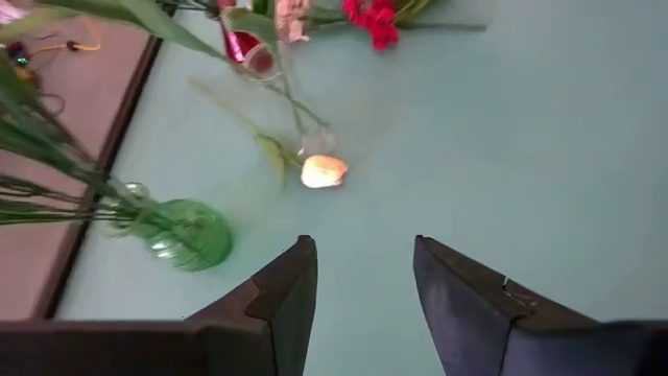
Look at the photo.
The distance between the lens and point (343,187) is 0.388 metres.
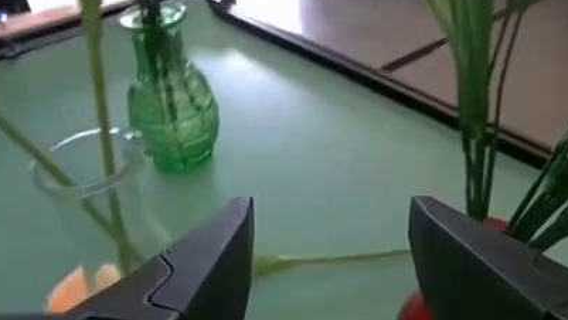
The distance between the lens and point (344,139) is 0.422 metres.
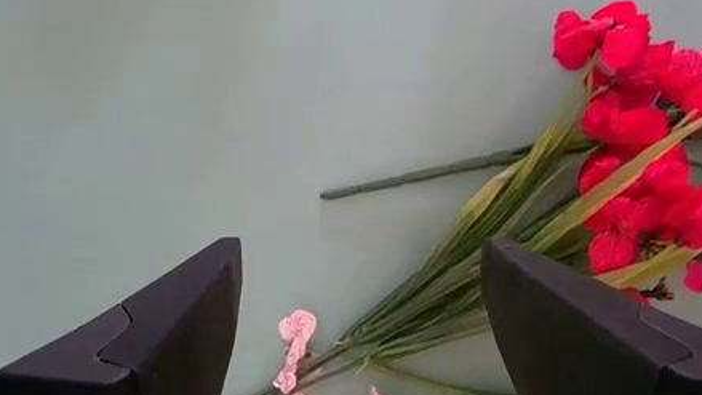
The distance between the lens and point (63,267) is 0.273 metres.
